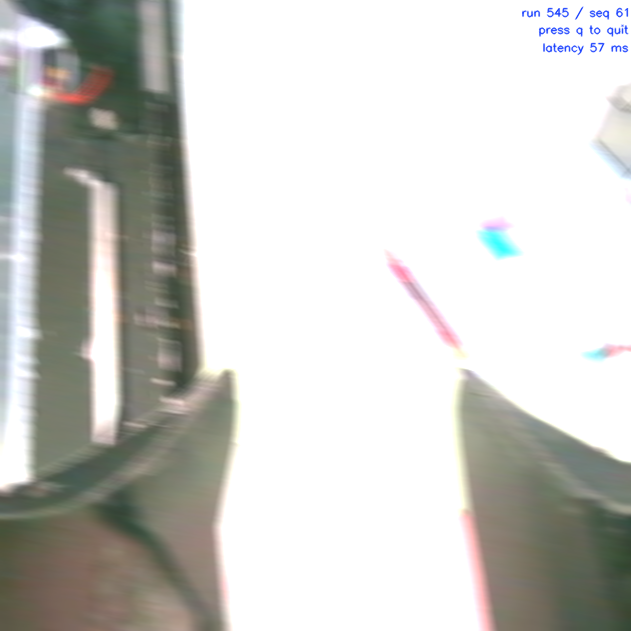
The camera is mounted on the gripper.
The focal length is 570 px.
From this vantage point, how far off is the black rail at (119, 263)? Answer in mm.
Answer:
Depth: 471 millimeters.
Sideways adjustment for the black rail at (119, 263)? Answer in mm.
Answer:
192 millimeters left or so.
